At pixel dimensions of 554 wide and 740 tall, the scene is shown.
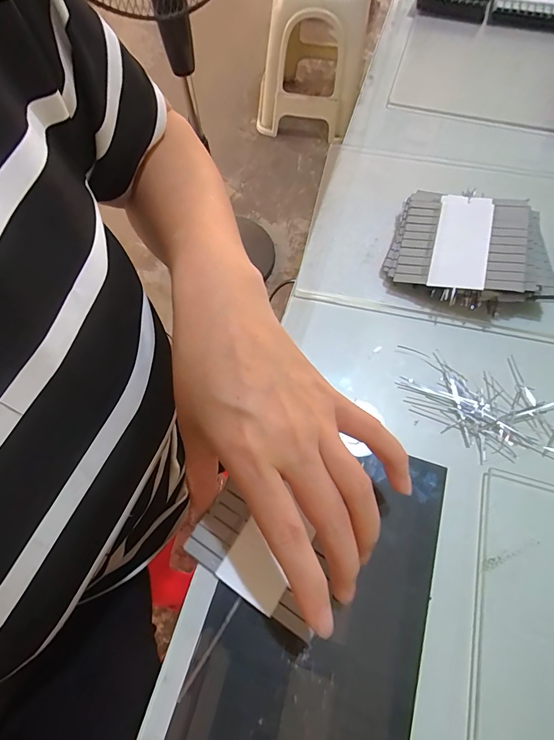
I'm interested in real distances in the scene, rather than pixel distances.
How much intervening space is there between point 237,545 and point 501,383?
0.645ft

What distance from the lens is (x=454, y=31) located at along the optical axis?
1.513 feet

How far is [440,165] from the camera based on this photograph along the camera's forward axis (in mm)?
352

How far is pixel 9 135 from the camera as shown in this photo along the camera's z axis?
0.524ft

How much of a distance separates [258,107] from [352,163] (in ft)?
4.753

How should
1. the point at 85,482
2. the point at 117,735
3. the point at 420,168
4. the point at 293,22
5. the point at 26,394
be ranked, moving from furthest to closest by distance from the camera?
1. the point at 293,22
2. the point at 420,168
3. the point at 117,735
4. the point at 85,482
5. the point at 26,394

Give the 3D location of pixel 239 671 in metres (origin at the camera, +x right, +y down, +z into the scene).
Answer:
(-0.020, 0.149, 0.185)

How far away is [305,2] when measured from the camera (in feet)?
3.942

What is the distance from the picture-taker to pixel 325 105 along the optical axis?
147.5 cm

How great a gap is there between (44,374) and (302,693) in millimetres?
196

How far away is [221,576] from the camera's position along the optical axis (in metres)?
0.201

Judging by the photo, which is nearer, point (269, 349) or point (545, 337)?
point (269, 349)

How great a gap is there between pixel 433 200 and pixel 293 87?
1.839 metres

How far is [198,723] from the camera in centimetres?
17.5

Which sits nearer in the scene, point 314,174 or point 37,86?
point 37,86

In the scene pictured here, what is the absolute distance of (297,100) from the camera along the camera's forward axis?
1504mm

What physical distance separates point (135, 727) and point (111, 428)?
9.86 inches

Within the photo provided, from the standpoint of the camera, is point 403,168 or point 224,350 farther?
point 403,168

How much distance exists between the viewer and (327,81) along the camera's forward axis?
170.1cm

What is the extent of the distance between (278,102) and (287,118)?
6.3 centimetres

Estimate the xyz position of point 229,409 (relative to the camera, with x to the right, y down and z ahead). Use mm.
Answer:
(-23, 19, 174)

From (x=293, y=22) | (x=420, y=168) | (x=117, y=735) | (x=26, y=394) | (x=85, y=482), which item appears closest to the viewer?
(x=26, y=394)

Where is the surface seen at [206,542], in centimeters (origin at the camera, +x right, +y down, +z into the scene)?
(-4.0, 9.6, 20.8)
